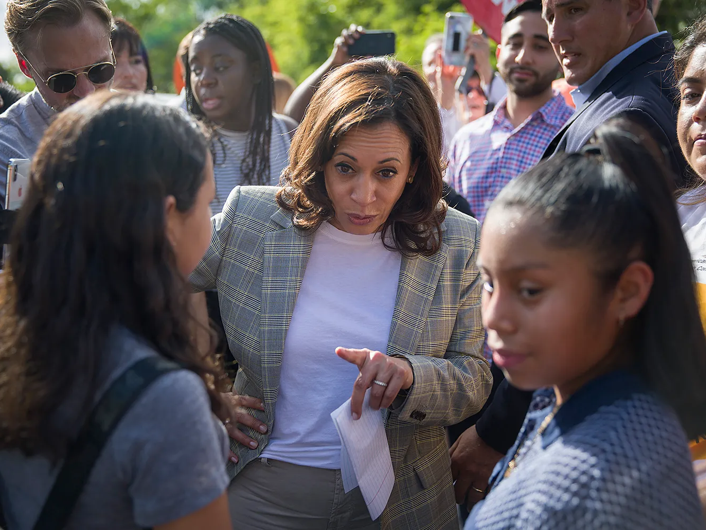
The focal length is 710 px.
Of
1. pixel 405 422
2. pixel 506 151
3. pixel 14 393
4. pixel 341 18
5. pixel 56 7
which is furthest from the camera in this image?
pixel 341 18

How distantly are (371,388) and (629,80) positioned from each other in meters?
1.61

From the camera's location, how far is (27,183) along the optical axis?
142 centimetres

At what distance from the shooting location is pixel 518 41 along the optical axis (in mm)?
4763

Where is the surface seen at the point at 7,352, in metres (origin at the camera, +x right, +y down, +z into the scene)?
(-0.66, 0.17, 1.35)

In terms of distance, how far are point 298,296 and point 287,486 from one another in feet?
1.98

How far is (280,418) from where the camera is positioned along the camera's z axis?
227 cm

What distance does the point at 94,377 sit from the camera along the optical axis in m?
1.29

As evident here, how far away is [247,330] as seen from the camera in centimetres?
227

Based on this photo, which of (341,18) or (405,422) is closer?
(405,422)

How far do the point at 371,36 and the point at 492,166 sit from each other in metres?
1.16

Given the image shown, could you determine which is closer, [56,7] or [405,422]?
[405,422]

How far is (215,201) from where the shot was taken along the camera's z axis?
12.0ft

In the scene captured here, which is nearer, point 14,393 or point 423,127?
point 14,393

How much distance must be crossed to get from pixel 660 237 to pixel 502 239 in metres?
0.29

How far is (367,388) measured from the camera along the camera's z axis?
6.77 ft

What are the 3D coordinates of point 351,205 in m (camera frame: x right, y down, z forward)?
(0.00, -0.20, 2.36)

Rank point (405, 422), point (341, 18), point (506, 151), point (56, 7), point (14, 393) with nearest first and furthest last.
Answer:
point (14, 393)
point (405, 422)
point (56, 7)
point (506, 151)
point (341, 18)

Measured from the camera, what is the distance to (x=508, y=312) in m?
1.38

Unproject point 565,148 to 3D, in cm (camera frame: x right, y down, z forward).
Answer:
(81, -44, 269)

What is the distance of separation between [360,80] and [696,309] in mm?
1410

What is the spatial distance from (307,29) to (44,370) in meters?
15.1

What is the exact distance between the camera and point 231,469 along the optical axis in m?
2.26
